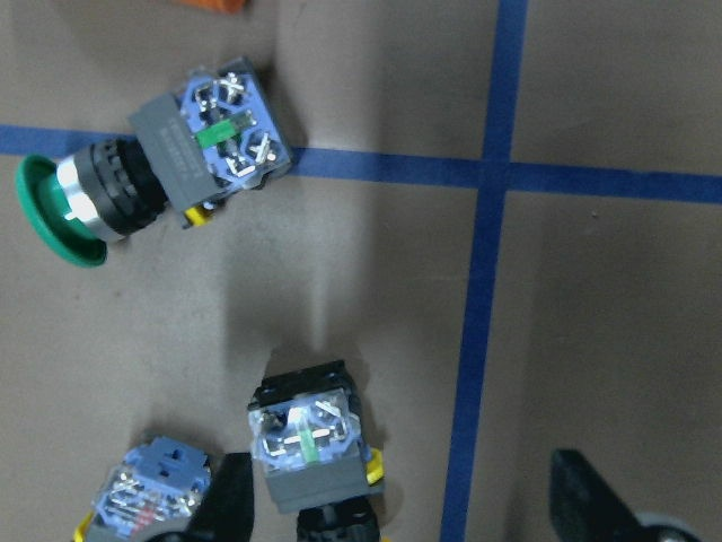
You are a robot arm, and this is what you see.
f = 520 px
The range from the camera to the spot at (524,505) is 208 millimeters.
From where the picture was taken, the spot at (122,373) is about 194 millimeters away.
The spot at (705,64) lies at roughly 179 millimeters from the camera.
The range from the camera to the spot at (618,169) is 185 millimeters.
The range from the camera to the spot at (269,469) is 171 millimeters.
